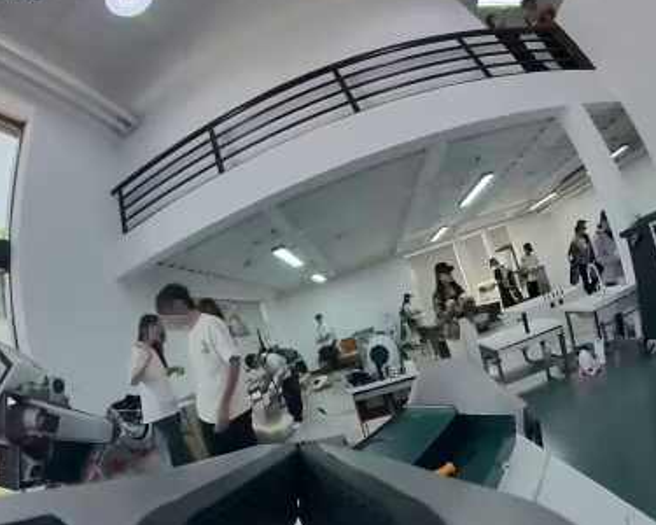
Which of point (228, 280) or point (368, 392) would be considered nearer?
point (368, 392)

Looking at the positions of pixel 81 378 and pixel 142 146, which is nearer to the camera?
pixel 81 378

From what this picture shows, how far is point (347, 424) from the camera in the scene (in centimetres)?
298.7

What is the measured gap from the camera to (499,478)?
282 mm

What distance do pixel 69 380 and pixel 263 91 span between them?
141.92 inches

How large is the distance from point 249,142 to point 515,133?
126.16 inches

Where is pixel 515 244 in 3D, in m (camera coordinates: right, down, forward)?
(3.998, -0.519, 5.216)

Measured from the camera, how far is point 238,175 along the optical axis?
2472 millimetres

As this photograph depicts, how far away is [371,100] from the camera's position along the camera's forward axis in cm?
258.9

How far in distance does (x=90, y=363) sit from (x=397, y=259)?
5.18m

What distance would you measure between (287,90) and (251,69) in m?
0.75

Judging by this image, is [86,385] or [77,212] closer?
[86,385]

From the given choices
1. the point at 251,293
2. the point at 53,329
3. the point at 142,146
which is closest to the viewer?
the point at 53,329

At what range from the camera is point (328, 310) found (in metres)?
5.40

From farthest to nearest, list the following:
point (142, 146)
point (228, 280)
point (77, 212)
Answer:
point (228, 280)
point (142, 146)
point (77, 212)

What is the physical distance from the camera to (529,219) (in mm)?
5246

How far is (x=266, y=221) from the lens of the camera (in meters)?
3.38

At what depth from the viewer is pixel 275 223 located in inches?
131.93

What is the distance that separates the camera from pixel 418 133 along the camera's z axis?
7.406ft

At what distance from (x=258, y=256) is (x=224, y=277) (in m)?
1.08

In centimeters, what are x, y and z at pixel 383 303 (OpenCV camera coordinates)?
(113.2, 80.5, 525.7)

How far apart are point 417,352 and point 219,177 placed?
4.41m

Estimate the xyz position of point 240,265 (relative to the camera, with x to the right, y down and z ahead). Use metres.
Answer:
(-1.563, 0.020, 4.617)
